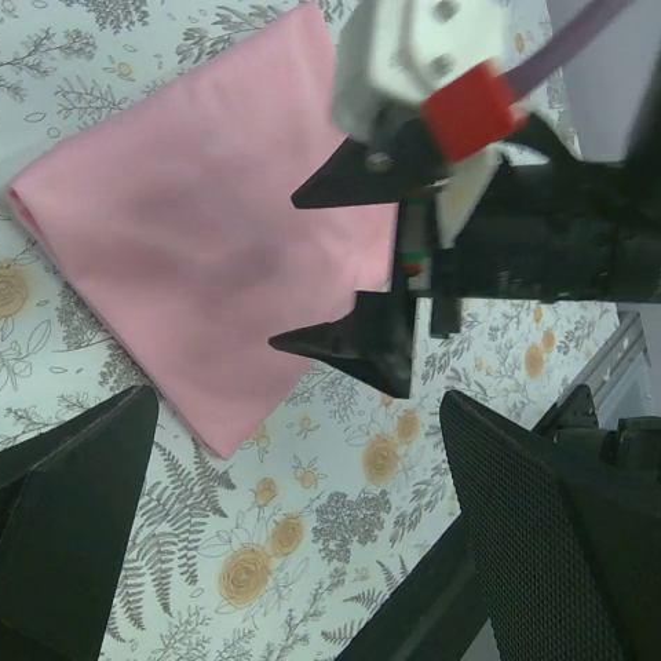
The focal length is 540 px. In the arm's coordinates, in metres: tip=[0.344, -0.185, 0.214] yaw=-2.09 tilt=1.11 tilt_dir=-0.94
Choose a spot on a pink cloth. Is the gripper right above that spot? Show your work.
Pink cloth: pixel (161, 210)
Spot straight below the gripper: (76, 387)
Error right in the picture ≈ 0.040 m
Error up in the picture ≈ 0.105 m
Picture right, in the arm's axes = (cos(yaw), sin(yaw)) = (cos(-2.09), sin(-2.09)) = (-0.496, -0.868)
Picture up, in the arm's axes = (-sin(yaw), cos(yaw)) = (0.868, -0.496)
Move = error right × picture right + error up × picture up = 0.040 × (-0.496, -0.868) + 0.105 × (0.868, -0.496) = (0.071, -0.087) m
New position = tip + move = (0.344, -0.185) + (0.071, -0.087) = (0.415, -0.272) m
Distance to move = √(0.071² + (-0.087)²) = 0.112 m
Lined up (within 0.02 m)? 0.112 ≥ 0.02, so no
